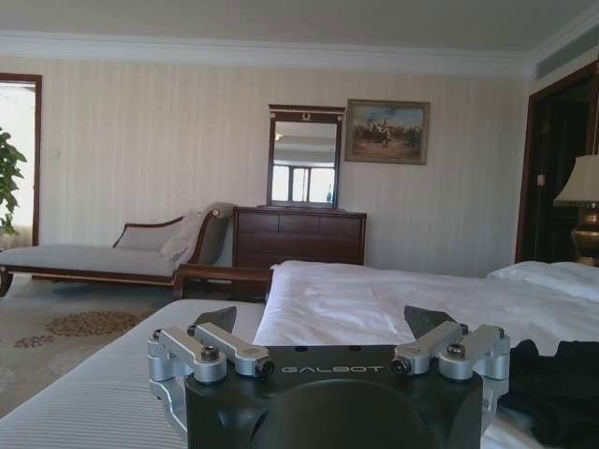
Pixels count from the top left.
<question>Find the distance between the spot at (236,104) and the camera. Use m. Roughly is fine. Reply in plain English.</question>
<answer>From the viewpoint of this photo, the spot at (236,104) is 3.6 meters away.</answer>
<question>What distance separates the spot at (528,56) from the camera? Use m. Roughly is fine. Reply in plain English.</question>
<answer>The camera is separated from the spot at (528,56) by 3.5 meters.</answer>
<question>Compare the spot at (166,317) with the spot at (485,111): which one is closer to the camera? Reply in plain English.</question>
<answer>In the comparison between the spot at (166,317) and the spot at (485,111), the closer to the camera is the spot at (166,317).</answer>
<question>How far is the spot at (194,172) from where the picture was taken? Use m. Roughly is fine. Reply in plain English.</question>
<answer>Along the camera's viewing axis, the spot at (194,172) is 3.7 meters out.</answer>
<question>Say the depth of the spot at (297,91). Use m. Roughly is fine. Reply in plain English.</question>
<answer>The spot at (297,91) is at a depth of 3.6 meters.</answer>
